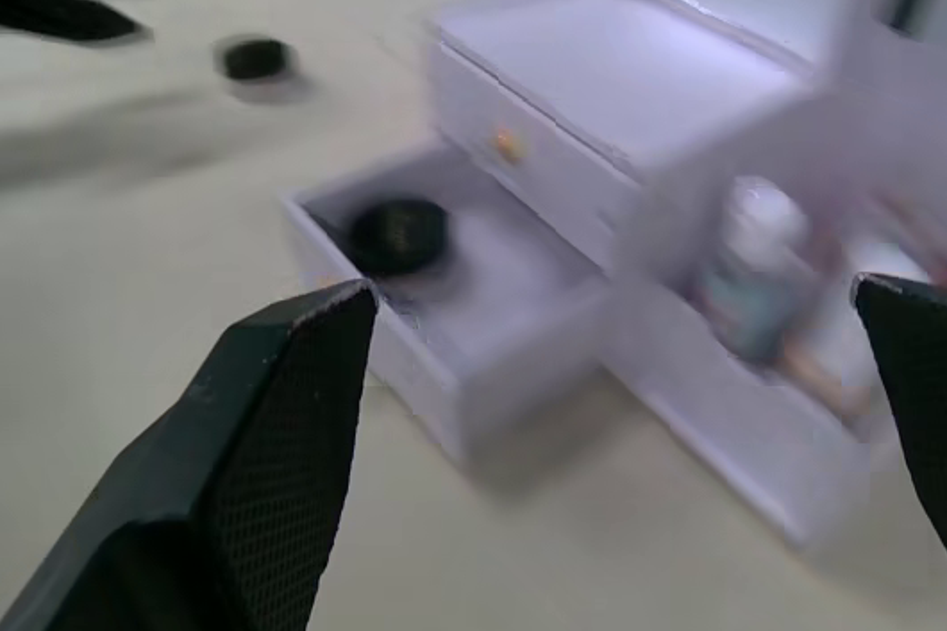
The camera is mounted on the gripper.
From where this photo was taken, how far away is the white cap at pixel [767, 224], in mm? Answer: 264 mm
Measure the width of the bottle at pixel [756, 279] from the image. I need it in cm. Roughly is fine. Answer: 4 cm
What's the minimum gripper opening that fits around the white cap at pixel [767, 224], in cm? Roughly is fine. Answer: 3 cm
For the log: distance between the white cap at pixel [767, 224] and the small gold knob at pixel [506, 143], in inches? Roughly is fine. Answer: 5 in
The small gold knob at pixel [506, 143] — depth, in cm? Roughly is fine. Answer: 33 cm
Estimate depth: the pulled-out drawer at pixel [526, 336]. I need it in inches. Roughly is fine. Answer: 11 in
